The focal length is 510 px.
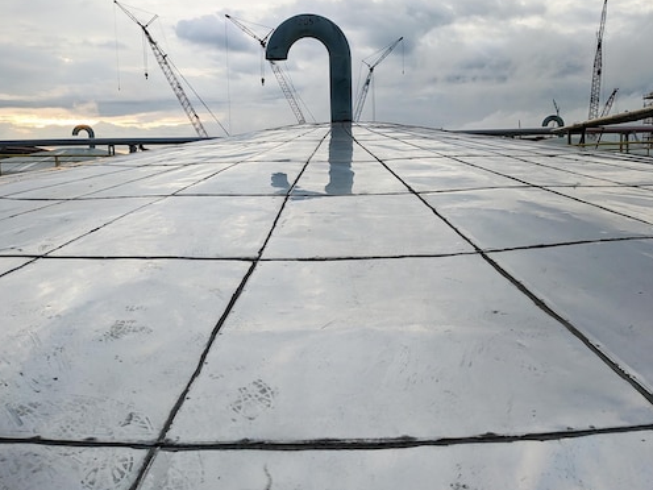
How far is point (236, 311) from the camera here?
2.84m

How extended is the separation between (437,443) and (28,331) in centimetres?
214

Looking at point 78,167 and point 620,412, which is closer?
point 620,412

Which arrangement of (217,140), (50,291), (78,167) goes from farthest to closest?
1. (217,140)
2. (78,167)
3. (50,291)

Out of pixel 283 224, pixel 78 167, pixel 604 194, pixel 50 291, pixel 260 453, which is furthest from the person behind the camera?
pixel 78 167

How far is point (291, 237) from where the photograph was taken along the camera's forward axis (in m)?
4.13

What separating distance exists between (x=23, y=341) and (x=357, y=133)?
11.3m

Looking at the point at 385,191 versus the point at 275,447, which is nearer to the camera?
the point at 275,447

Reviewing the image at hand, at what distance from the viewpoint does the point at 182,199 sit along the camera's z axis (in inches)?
225

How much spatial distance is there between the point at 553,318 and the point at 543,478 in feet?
3.88

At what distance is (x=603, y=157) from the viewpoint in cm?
1014

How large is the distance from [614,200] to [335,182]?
3.15m

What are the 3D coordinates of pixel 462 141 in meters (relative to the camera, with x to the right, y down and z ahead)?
(3.29, -2.50, 12.16)

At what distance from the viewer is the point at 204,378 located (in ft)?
7.32

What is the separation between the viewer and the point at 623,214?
468cm

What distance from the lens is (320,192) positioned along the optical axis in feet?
18.9

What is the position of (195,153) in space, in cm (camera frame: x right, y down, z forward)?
(-280, -196, 1090)

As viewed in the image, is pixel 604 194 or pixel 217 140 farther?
pixel 217 140

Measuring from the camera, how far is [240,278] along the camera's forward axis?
330 centimetres

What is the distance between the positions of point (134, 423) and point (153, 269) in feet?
5.43

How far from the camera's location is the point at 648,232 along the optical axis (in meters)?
4.04

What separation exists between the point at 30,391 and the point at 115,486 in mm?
764

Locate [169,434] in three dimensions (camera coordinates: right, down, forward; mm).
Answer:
(-578, 693, 1910)
